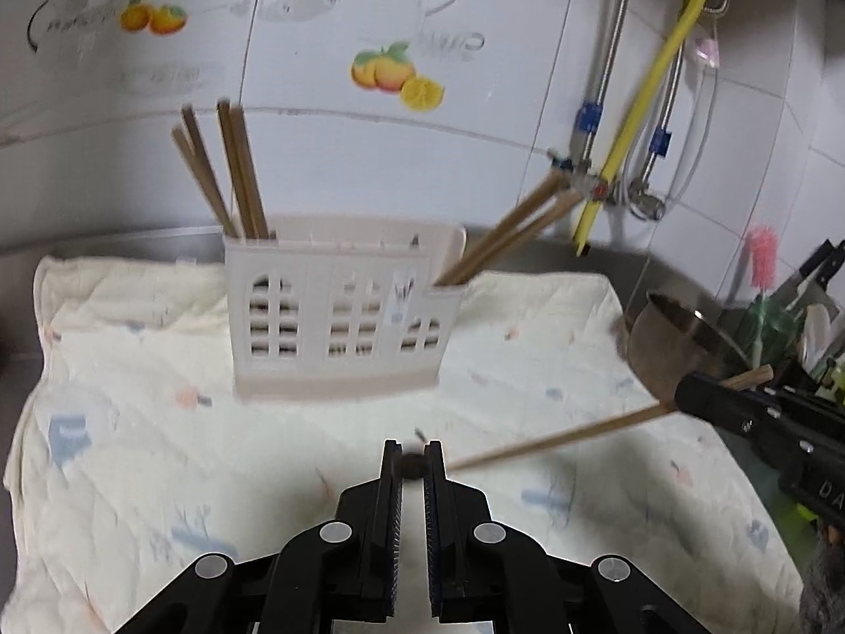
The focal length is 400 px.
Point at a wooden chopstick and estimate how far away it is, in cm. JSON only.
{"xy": [553, 183], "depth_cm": 24.0}
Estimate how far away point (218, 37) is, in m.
0.238
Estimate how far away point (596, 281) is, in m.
0.557
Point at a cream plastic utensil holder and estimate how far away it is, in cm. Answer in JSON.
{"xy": [335, 308], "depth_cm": 29.1}
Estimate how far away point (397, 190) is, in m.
0.404
